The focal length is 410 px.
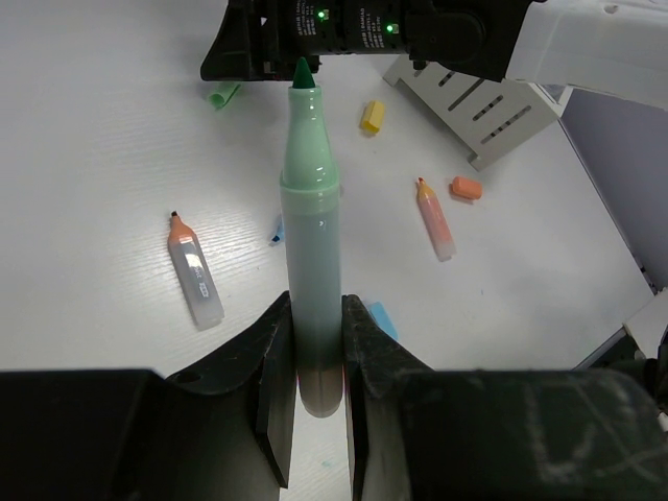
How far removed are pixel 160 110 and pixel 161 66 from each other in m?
0.052

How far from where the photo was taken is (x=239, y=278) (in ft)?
1.202

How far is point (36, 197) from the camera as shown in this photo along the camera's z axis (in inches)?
12.34

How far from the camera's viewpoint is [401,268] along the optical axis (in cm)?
45.1

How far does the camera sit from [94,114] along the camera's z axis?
1.164ft

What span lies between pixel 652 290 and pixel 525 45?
0.621 metres

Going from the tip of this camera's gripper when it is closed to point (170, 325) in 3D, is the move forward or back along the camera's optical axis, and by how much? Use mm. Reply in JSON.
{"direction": "forward", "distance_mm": 179}

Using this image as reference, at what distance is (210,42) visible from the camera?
1.425ft

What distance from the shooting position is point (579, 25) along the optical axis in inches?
9.80

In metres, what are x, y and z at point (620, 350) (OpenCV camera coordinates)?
(0.407, 0.135, 0.579)

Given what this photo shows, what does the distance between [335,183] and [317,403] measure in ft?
0.194

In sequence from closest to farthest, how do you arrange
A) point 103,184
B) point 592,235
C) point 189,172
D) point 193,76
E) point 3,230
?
point 3,230 → point 103,184 → point 189,172 → point 193,76 → point 592,235

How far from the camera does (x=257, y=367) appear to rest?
0.081m

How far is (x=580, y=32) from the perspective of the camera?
25.1 cm

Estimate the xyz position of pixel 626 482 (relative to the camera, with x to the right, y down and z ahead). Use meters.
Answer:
(0.022, 0.017, 0.030)

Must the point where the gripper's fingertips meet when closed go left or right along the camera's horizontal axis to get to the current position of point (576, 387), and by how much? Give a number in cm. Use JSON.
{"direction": "right", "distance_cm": 2.7}

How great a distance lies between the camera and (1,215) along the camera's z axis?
299 mm

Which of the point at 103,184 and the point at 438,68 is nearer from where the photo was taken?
the point at 103,184

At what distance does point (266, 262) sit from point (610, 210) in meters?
0.630

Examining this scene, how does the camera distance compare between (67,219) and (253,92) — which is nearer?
(67,219)

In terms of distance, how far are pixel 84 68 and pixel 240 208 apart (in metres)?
0.186

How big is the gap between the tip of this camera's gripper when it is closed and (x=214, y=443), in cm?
10.4

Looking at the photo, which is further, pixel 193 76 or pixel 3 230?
pixel 193 76

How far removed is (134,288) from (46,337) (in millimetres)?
66

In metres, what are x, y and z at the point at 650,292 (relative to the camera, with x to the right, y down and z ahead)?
(0.520, 0.060, 0.669)

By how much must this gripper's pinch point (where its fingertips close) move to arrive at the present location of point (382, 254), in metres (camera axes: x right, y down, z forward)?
(0.056, -0.019, 0.297)

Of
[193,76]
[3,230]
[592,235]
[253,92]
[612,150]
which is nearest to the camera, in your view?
[3,230]
